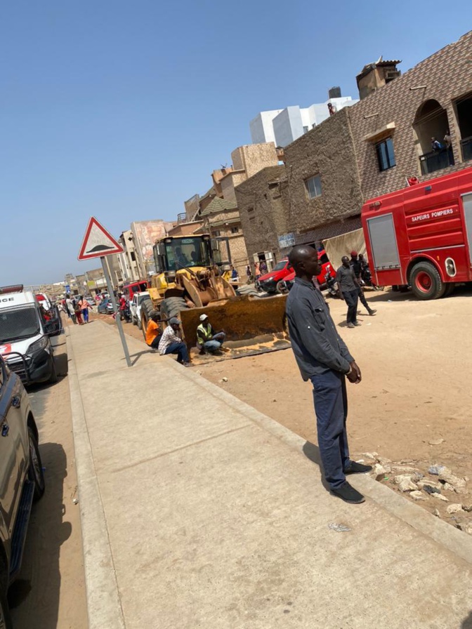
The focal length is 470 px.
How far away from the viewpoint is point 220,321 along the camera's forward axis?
1023cm

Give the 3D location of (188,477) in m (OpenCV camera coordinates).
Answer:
(-0.41, 1.41, 4.03)

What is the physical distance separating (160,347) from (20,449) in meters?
6.31

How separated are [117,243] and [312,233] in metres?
18.8

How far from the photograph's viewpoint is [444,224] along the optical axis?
11859mm

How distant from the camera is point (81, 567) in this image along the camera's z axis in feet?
11.5

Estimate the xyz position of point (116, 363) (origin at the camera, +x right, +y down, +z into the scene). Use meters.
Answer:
(-2.70, 1.11, 10.57)

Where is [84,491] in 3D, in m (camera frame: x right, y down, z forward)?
(-1.35, 1.58, 4.14)

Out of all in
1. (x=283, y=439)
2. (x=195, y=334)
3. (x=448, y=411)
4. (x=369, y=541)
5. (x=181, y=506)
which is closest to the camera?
(x=369, y=541)

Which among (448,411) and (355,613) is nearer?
(355,613)

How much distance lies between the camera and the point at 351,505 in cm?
314

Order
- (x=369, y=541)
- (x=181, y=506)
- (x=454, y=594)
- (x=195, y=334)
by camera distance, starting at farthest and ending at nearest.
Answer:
(x=195, y=334)
(x=181, y=506)
(x=369, y=541)
(x=454, y=594)

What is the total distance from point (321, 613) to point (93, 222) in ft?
26.3

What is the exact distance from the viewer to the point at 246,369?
865 centimetres

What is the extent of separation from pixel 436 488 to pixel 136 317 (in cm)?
1875

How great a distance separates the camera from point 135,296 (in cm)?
2108

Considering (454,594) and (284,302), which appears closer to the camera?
(454,594)

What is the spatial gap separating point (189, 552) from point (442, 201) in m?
11.3

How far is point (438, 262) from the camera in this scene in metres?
12.4

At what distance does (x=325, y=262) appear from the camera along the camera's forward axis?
19688mm

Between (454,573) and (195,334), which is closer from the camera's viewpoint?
(454,573)

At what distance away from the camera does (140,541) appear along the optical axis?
3.23 meters

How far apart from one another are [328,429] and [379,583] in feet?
3.49
